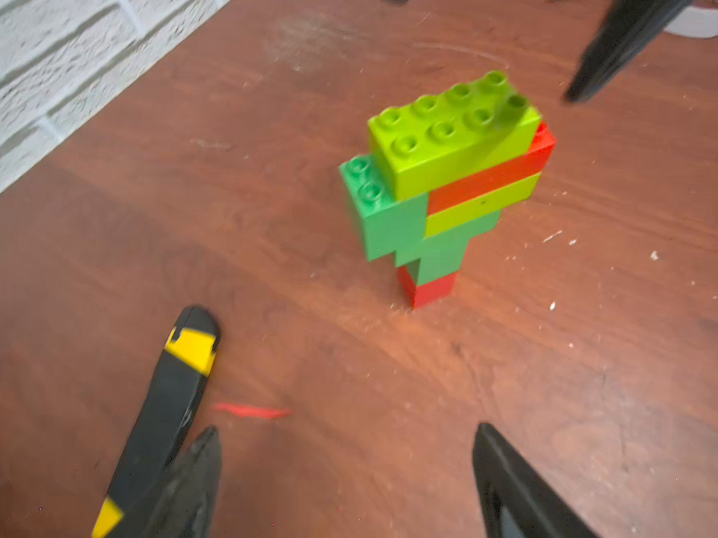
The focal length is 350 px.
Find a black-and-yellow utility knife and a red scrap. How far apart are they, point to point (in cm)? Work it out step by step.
Black-and-yellow utility knife: pixel (179, 402), depth ≈ 23.8 cm
Red scrap: pixel (251, 411), depth ≈ 24.5 cm
Difference in the image plane ≈ 4.8 cm
Depth difference = 24.5 - 23.8 = 0.7 cm
Straight-line distance = √(difference in the image plane² + depth difference²) = √(4.8² + 0.7²) = 4.9 cm
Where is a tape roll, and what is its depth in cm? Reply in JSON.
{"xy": [713, 6], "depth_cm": 37.7}
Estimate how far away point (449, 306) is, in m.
0.263
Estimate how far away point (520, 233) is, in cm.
28.4
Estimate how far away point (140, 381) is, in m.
0.265
